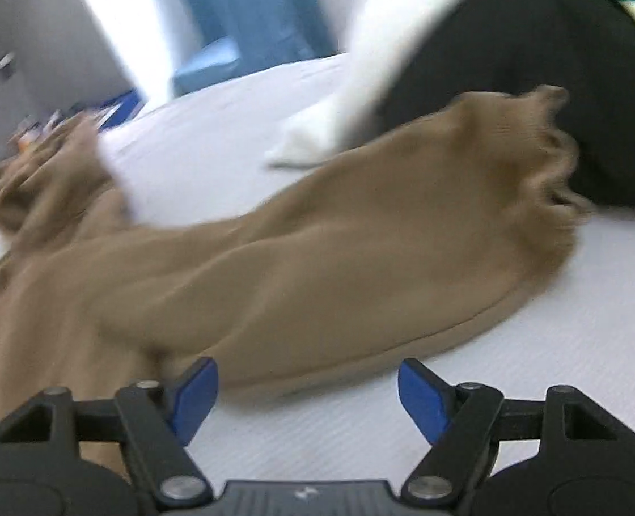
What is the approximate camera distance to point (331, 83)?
62.1 cm

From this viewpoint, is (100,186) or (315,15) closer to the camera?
(100,186)

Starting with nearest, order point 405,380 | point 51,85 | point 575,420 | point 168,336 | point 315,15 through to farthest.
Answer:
point 575,420 < point 405,380 < point 168,336 < point 51,85 < point 315,15

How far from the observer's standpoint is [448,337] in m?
0.255

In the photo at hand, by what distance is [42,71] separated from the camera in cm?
128.8

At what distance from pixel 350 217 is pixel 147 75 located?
60.40 inches

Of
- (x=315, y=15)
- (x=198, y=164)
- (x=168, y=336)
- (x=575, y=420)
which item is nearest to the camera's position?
(x=575, y=420)

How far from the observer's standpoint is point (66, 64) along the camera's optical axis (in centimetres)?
129.0

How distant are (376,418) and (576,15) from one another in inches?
11.81

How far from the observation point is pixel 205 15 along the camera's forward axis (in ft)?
6.327

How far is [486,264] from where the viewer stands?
26.6 cm

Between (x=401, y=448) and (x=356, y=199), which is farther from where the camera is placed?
(x=356, y=199)

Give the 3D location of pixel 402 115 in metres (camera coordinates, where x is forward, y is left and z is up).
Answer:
(0.308, -0.065, 0.110)

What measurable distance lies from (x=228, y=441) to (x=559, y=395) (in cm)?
22.7

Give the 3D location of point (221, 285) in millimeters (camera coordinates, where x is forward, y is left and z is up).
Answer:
(267, 62, -17)

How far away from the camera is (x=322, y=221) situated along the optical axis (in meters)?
0.284

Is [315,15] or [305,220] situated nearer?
[305,220]

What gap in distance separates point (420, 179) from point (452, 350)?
11.3cm

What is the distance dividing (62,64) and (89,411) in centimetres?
171.1

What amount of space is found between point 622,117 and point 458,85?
120mm

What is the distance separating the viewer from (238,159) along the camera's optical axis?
1.733 ft

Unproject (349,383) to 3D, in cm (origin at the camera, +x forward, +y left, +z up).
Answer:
(26.1, -2.1, -8.0)

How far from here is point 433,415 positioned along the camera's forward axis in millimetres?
100
